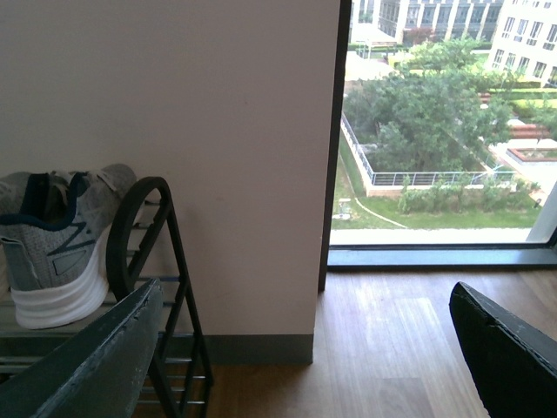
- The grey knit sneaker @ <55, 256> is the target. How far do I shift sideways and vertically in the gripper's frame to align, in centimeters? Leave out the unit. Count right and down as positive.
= (-22, 13)
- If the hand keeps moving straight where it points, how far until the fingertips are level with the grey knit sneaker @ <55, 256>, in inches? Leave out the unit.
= 7
